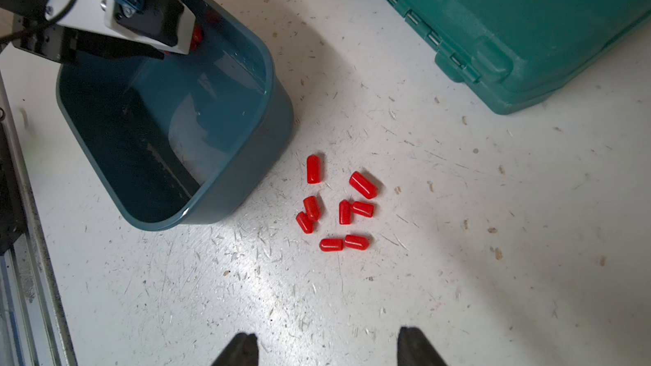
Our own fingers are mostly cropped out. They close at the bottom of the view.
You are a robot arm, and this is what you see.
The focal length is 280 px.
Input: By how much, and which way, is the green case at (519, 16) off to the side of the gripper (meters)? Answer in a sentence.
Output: The left/right gap between the gripper fingers and the green case at (519, 16) measures 0.11 m right.
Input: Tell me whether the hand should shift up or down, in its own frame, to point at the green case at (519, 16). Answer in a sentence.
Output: In gripper coordinates, pointing straight at the green case at (519, 16) requires the gripper to move up.
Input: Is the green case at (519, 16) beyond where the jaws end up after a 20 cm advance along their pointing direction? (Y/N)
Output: N
